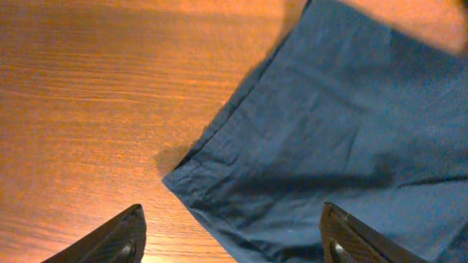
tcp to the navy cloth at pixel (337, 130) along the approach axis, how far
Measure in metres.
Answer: Roughly 0.159 m.
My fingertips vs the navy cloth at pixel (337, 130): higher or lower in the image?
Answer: Lower.
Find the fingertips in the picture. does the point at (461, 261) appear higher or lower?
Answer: Lower.
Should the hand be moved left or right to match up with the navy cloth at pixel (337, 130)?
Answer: Right.
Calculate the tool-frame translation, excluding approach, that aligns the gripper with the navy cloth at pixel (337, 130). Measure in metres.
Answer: 0.111 m right, 0.038 m down.
